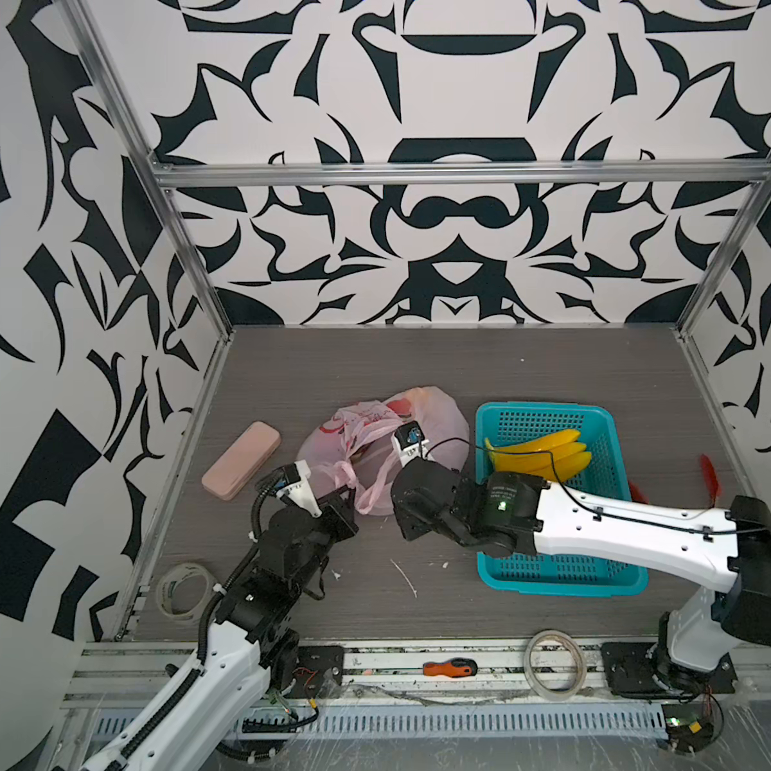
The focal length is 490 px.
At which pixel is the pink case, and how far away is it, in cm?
(229, 474), 94.4 cm
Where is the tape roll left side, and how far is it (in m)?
(174, 573), 0.814 m
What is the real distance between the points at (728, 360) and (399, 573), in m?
0.879
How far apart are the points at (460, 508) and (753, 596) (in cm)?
27.3
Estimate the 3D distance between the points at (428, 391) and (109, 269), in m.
0.624
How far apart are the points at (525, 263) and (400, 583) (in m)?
0.744
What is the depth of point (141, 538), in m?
0.946
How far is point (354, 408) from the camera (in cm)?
98.5
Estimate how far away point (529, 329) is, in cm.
127.6
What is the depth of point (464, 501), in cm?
54.4
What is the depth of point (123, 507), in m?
0.908
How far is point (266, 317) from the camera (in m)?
1.257
